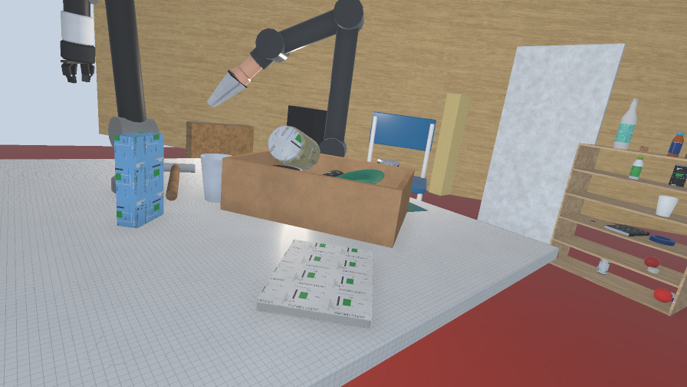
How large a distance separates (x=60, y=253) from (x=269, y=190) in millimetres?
365

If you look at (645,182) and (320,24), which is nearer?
(320,24)

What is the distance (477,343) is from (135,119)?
1.435 meters

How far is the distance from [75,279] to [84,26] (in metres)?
0.775

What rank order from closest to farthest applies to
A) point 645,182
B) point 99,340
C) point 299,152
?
point 99,340
point 299,152
point 645,182

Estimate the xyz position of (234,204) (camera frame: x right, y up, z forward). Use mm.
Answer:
(-246, -25, 792)

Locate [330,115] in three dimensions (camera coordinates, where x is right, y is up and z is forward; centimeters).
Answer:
(-3.9, 23.9, 107.9)

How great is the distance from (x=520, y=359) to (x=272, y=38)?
4.813ft

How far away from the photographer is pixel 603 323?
1.718 metres

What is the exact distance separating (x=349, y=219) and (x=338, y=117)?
0.454 meters

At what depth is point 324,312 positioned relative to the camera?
441 millimetres

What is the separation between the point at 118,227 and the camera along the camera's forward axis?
640 millimetres

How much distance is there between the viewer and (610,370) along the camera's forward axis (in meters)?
1.378

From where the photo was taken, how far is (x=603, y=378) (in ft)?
4.356

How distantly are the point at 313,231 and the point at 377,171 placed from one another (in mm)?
243

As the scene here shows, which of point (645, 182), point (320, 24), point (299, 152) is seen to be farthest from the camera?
point (645, 182)

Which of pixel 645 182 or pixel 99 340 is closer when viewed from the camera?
pixel 99 340

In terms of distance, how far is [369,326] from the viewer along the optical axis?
0.440 meters

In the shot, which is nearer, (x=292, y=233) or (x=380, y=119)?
(x=292, y=233)

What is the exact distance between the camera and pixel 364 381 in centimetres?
116.2

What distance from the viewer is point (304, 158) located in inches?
33.20

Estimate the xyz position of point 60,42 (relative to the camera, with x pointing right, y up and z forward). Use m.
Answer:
(-0.735, 0.392, 0.913)

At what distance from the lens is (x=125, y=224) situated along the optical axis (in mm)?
646
